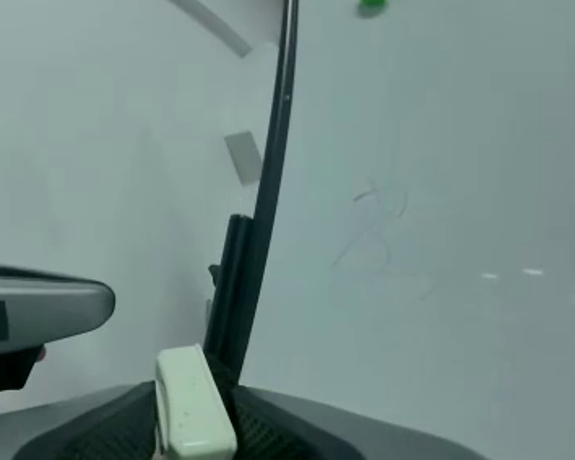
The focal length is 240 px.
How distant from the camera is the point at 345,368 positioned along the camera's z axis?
156 millimetres

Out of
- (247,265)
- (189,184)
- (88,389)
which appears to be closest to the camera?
(247,265)

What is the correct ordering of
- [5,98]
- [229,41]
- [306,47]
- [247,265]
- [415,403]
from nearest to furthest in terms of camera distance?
[415,403] < [247,265] < [306,47] < [5,98] < [229,41]

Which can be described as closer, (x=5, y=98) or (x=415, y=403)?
(x=415, y=403)

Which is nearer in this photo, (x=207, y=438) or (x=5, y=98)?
(x=207, y=438)

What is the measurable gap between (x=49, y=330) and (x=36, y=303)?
1.7cm

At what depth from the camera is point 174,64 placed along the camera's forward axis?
80.3 cm

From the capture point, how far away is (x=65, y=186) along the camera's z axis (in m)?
0.497

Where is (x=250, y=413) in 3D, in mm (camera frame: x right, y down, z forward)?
(-10, 69, 78)

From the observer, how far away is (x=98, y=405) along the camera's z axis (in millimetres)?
55

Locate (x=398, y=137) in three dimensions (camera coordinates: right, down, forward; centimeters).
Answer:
(7.9, -6.4, 17.5)

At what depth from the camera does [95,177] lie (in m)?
0.571

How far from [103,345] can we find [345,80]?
0.864 metres

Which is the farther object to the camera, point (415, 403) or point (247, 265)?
point (247, 265)

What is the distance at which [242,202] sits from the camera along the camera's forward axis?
109.1cm

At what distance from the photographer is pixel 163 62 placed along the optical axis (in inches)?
29.98

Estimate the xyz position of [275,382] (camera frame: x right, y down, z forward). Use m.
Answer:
(-0.003, 0.117, 0.171)

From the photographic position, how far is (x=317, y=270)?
0.594 ft

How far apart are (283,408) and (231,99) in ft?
3.950

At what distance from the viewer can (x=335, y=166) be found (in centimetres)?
19.2

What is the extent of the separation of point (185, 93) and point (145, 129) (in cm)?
24.9

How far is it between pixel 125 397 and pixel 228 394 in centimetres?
4.4

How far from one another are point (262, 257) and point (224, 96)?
1059 mm
